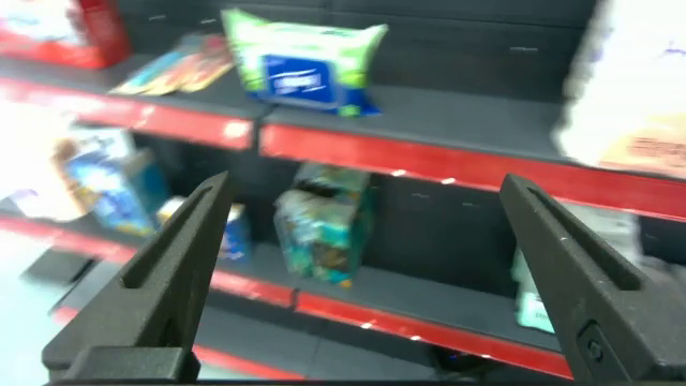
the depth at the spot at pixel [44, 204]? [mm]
The distance from the camera to the spot at pixel [44, 204] comes out to 767 mm.
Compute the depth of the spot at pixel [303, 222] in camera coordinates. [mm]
Looking through the camera, the spot at pixel [303, 222] is about 590 mm away.
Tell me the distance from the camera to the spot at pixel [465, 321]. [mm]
In this image, the depth of the spot at pixel [465, 321] is roughly 645 mm.
